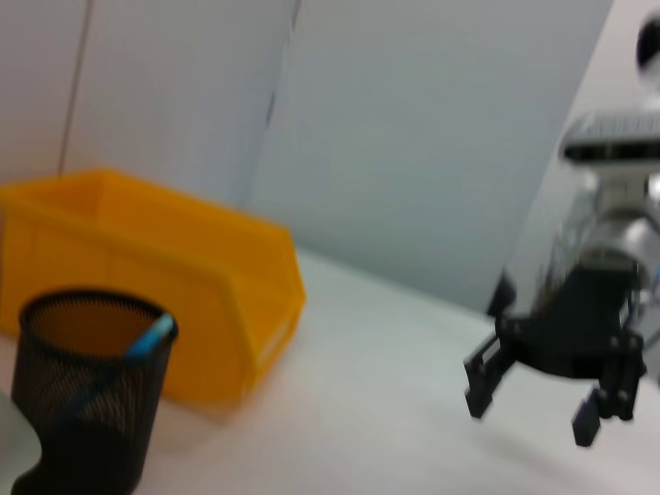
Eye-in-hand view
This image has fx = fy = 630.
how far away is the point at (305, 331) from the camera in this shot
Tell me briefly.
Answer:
Around 64.6 centimetres.
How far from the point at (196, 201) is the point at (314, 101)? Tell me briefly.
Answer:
Roughly 36.6 centimetres in a straight line.
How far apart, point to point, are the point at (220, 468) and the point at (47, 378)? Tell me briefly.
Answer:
Around 14.4 centimetres, point to point.
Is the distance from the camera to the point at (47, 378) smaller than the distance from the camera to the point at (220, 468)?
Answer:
yes
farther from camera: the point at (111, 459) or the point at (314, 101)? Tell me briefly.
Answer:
The point at (314, 101) sits farther back.
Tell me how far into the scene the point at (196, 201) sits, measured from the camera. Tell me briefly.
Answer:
Roughly 55.4 centimetres.
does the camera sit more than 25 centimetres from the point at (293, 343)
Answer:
yes
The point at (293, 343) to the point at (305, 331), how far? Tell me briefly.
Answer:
Looks like 3.8 centimetres.
